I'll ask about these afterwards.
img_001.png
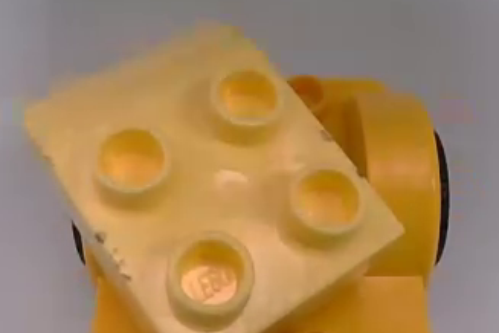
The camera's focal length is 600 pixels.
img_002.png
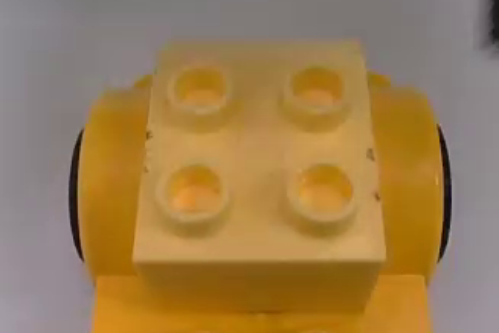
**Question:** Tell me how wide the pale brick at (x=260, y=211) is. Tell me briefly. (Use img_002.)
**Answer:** roughly 1.2 inches

